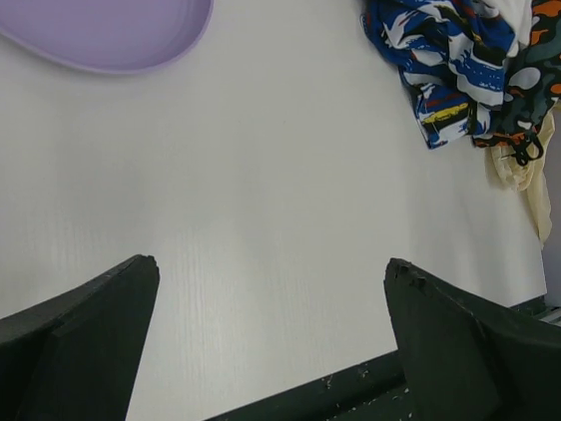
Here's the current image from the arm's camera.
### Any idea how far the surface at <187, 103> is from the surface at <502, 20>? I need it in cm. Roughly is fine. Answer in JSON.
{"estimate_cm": 38}

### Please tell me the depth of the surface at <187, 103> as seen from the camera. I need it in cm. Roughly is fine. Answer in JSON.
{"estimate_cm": 33}

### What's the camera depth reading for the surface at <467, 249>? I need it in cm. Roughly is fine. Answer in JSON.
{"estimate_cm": 57}

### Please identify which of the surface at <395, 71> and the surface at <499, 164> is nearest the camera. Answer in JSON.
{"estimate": "surface at <395, 71>"}

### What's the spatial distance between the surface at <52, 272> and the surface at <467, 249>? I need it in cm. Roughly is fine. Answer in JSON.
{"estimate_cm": 53}

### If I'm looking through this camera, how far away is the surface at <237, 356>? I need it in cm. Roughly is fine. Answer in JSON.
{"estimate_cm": 33}

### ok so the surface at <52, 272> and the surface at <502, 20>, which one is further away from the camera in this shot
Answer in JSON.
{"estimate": "surface at <502, 20>"}

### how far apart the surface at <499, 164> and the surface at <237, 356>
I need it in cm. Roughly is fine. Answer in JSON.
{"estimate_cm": 53}

